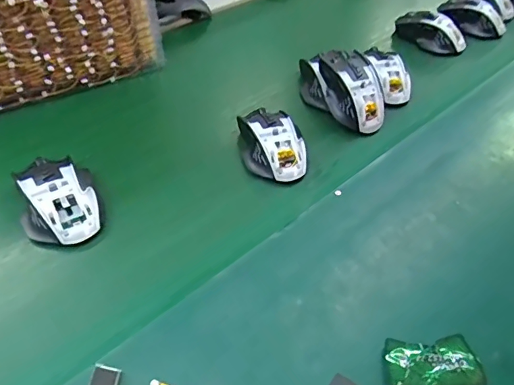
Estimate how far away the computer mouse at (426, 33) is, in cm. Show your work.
Endpoints: (399, 16), (464, 49)
Actual span ≈ 12.2 cm
Span in pixels = √((464 - 399)² + (49 - 16)²) = 73 px
Focal length ≈ 470 px
Depth = focal length · actual span / span in pixels = 470 · 12.2 / 73 = 78.5 cm
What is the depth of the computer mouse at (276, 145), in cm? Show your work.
Endpoints: (279, 110), (280, 183)
Actual span ≈ 8.5 cm
Span in pixels = √((280 - 279)² + (183 - 110)²) = 73 px
Depth = focal length · actual span / span in pixels = 470 · 8.5 / 73 = 54.7 cm
